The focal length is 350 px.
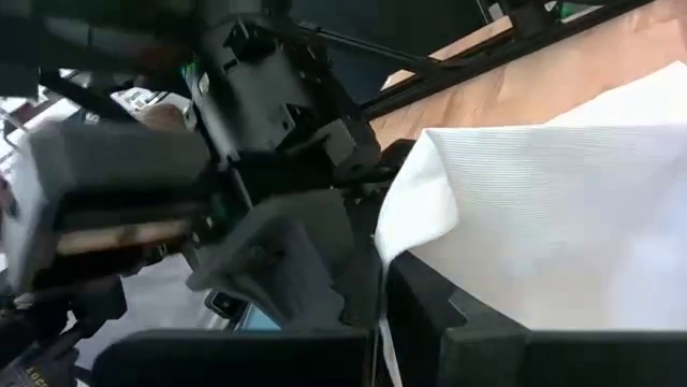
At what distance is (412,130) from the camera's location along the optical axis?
1.896ft

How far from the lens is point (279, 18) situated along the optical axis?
0.149m

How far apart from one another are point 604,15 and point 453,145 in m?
0.464

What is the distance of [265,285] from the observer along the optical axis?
120 mm

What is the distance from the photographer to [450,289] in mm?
73

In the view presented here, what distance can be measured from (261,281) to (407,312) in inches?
2.44

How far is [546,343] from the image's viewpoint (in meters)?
0.034

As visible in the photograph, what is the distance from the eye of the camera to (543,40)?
47.8 centimetres

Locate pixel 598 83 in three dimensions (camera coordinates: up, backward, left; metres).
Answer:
(0.121, -0.369, -0.271)

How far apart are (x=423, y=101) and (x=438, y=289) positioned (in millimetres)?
606

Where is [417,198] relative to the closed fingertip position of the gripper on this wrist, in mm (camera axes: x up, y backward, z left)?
(18, -6, -13)

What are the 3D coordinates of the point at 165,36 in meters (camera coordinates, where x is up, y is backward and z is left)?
(0.063, -0.136, 0.071)

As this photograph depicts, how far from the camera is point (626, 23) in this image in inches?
16.19

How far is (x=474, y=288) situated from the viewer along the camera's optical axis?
0.135m

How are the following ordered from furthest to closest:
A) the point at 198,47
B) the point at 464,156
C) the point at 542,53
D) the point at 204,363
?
the point at 542,53 > the point at 198,47 > the point at 464,156 > the point at 204,363

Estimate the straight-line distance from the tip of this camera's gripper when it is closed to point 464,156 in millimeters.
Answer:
49

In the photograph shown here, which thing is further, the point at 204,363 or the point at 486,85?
the point at 486,85

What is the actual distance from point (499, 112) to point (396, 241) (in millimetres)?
417

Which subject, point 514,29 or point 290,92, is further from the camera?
point 514,29

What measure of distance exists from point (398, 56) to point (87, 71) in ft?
1.714

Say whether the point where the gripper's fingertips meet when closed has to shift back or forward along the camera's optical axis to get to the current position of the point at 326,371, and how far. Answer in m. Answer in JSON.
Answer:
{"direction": "back", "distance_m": 0.074}

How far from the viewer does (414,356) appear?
2.84 inches

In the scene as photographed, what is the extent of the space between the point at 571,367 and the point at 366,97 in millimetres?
765

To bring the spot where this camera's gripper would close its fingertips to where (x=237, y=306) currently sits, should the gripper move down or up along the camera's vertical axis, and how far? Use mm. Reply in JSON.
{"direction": "down", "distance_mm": 142}

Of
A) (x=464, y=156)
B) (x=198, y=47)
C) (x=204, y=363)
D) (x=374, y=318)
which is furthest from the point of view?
(x=198, y=47)

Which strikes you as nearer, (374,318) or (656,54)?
(374,318)

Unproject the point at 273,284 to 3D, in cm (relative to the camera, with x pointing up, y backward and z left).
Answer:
(-3.0, -12.0, 2.5)
